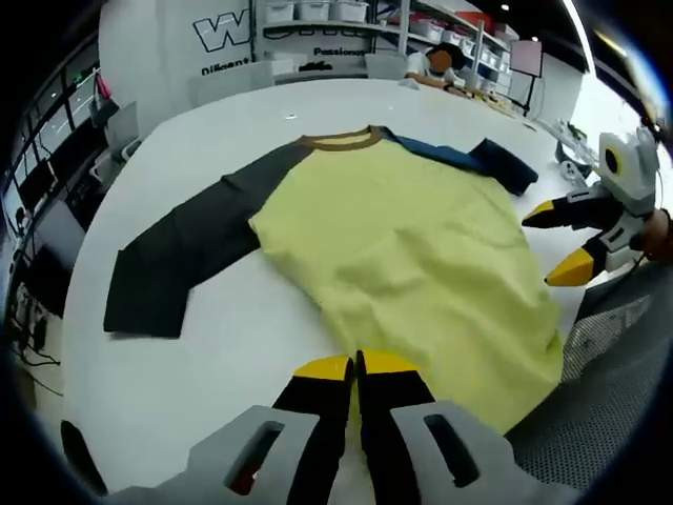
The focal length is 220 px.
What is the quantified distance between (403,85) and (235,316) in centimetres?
114.1

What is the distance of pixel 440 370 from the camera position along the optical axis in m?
0.120

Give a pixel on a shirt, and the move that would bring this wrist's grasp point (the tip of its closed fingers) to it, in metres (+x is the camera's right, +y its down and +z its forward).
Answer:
(400,242), offset (0.051, -0.058, 0.056)

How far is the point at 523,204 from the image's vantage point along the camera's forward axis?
252 mm

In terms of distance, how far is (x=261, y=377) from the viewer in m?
0.123

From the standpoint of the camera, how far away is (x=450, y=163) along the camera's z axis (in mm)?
292

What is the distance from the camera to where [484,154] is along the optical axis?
0.883 feet

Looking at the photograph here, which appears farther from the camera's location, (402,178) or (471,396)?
(402,178)

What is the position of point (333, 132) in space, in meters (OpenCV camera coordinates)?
(-0.013, -0.210, 0.352)

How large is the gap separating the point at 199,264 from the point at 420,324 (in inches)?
7.45

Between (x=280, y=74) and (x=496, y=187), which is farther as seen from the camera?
(x=280, y=74)

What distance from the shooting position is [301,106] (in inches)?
18.65

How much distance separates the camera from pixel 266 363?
0.425ft

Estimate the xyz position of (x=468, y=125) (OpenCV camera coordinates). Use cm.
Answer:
(35.1, -34.9, 47.0)

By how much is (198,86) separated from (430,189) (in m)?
1.172

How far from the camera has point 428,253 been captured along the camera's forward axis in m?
0.170

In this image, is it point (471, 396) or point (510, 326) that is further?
point (510, 326)

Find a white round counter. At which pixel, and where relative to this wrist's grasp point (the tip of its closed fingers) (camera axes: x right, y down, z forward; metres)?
(210, 347), offset (-0.093, 0.019, 0.008)

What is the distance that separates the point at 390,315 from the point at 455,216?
0.460 ft
